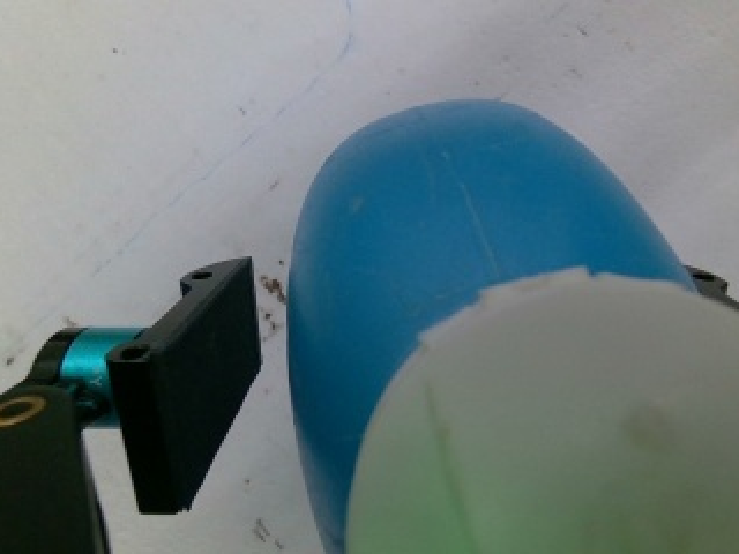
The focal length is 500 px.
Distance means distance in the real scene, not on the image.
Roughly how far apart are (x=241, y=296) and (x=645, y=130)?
0.630 ft

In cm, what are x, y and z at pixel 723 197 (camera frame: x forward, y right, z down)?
(21.0, 15.6, -3.5)

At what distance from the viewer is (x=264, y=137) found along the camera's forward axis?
0.778ft

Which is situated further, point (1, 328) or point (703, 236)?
point (1, 328)

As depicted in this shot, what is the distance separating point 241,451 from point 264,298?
0.219ft

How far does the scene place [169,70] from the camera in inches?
9.68

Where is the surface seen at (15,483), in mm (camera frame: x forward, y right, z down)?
(63, -43, 25)

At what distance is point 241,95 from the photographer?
0.241 metres

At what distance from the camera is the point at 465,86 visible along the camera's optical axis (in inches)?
9.01

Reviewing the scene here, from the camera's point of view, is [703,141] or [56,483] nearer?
[56,483]

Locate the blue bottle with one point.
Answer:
[463, 278]

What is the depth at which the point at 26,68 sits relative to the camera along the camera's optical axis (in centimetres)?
25.3

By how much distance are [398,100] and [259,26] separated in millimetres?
77

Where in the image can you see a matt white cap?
(626, 425)

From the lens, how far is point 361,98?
23.4cm

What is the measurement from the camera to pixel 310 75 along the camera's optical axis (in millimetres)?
238

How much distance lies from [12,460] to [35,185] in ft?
0.727

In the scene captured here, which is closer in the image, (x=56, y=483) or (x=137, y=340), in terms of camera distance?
(x=56, y=483)

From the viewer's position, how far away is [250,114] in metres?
0.239
